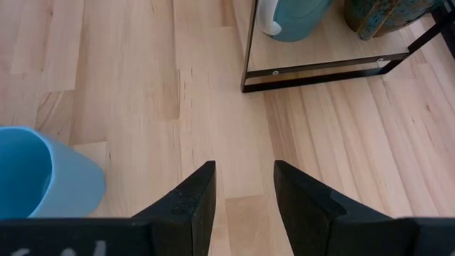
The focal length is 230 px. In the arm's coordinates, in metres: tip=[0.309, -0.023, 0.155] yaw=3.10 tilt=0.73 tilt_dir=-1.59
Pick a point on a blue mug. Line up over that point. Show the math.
Blue mug: pixel (43, 174)
Going straight down, the gripper lands at: (238, 198)
Error right in the image ≈ -0.220 m
Error up in the image ≈ 0.024 m
Image right, in the arm's axes = (cos(yaw), sin(yaw)) = (cos(3.10), sin(3.10)) = (-0.999, 0.042)
Image up, in the arm's axes = (-sin(yaw), cos(yaw)) = (-0.042, -0.999)
Move = error right × image right + error up × image up = -0.220 × (-0.999, 0.042) + 0.024 × (-0.042, -0.999) = (0.219, -0.033) m
Goal = tip + move = (0.309, -0.023) + (0.219, -0.033) = (0.528, -0.056) m
Length of the move = √(0.219² + (-0.033)²) = 0.221 m
Lined up before moving (within 0.02 m)? 0.221 ≥ 0.02, so no
